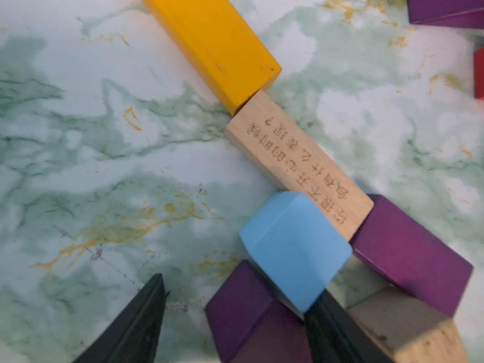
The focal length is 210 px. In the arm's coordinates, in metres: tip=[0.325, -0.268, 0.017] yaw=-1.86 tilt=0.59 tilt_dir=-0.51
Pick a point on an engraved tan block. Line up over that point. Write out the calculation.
Engraved tan block: pixel (299, 166)
Going straight down, the gripper lands at: (229, 284)
Gap right in the image ≈ 0.032 m
Gap up in the image ≈ 0.050 m
Image right, in the arm's axes = (cos(yaw), sin(yaw)) = (cos(-1.86), sin(-1.86)) = (-0.285, -0.958)
Image up, in the arm's axes = (-sin(yaw), cos(yaw)) = (0.958, -0.285)
Move = gap right × image right + gap up × image up = 0.032 × (-0.285, -0.958) + 0.050 × (0.958, -0.285) = (0.039, -0.045) m
Target = tip + move = (0.325, -0.268) + (0.039, -0.045) = (0.364, -0.313) m
Distance to move = √(0.039² + (-0.045)²) = 0.060 m
Lined up before the move (within 0.02 m)? 0.060 ≥ 0.02, so no
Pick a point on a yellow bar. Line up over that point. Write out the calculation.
Yellow bar: pixel (212, 40)
Going straight down, the gripper lands at: (229, 284)
Gap right in the image ≈ -0.009 m
Gap up in the image ≈ 0.104 m
Image right, in the arm's axes = (cos(yaw), sin(yaw)) = (cos(-1.86), sin(-1.86)) = (-0.285, -0.958)
Image up, in the arm's axes = (-sin(yaw), cos(yaw)) = (0.958, -0.285)
Move = gap right × image right + gap up × image up = -0.009 × (-0.285, -0.958) + 0.104 × (0.958, -0.285) = (0.102, -0.021) m
Target = tip + move = (0.325, -0.268) + (0.102, -0.021) = (0.427, -0.289) m
Distance to move = √(0.102² + (-0.021)²) = 0.104 m
Lined up before the move (within 0.02 m)? 0.104 ≥ 0.02, so no
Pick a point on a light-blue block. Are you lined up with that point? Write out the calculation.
Light-blue block: pixel (293, 247)
Going straight down, the gripper lands at: (229, 284)
Gap right in the image ≈ 0.022 m
Gap up in the image ≈ 0.019 m
Image right, in the arm's axes = (cos(yaw), sin(yaw)) = (cos(-1.86), sin(-1.86)) = (-0.285, -0.958)
Image up, in the arm's axes = (-sin(yaw), cos(yaw)) = (0.958, -0.285)
Move = gap right × image right + gap up × image up = 0.022 × (-0.285, -0.958) + 0.019 × (0.958, -0.285) = (0.012, -0.026) m
Target = tip + move = (0.325, -0.268) + (0.012, -0.026) = (0.337, -0.294) m
Distance to move = √(0.012² + (-0.026)²) = 0.029 m
Lined up (within 0.02 m)? 0.029 ≥ 0.02, so no
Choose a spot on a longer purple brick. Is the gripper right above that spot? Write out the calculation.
Longer purple brick: pixel (411, 253)
Going straight down, the gripper lands at: (229, 284)
Gap right in the image ≈ 0.088 m
Gap up in the image ≈ 0.010 m
Image right, in the arm's axes = (cos(yaw), sin(yaw)) = (cos(-1.86), sin(-1.86)) = (-0.285, -0.958)
Image up, in the arm's axes = (-sin(yaw), cos(yaw)) = (0.958, -0.285)
Move = gap right × image right + gap up × image up = 0.088 × (-0.285, -0.958) + 0.010 × (0.958, -0.285) = (-0.015, -0.087) m
Target = tip + move = (0.325, -0.268) + (-0.015, -0.087) = (0.310, -0.355) m
Distance to move = √((-0.015)² + (-0.087)²) = 0.088 m
Lined up (within 0.02 m)? 0.088 ≥ 0.02, so no
